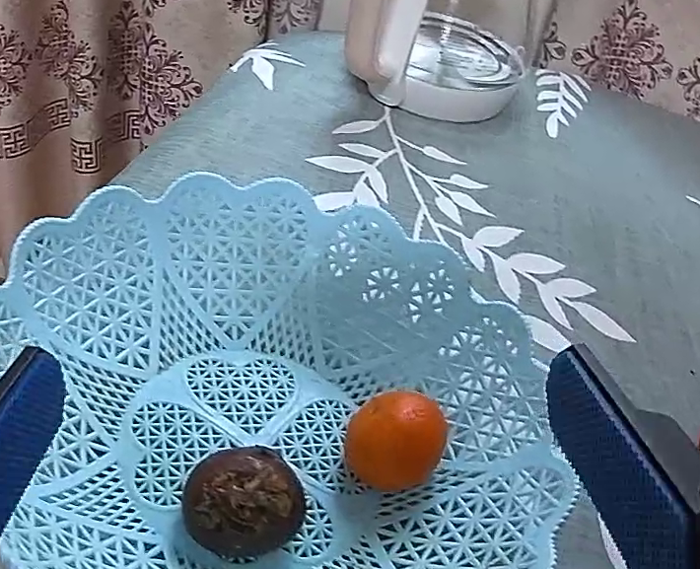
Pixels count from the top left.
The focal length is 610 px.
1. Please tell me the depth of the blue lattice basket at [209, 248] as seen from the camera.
Roughly 267 mm from the viewpoint.
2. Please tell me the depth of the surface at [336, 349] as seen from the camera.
Roughly 275 mm from the viewpoint.
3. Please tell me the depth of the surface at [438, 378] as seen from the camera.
Roughly 260 mm from the viewpoint.
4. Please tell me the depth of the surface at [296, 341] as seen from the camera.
Roughly 275 mm from the viewpoint.
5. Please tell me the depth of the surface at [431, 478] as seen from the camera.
Roughly 232 mm from the viewpoint.
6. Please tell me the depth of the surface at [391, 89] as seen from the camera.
Roughly 466 mm from the viewpoint.
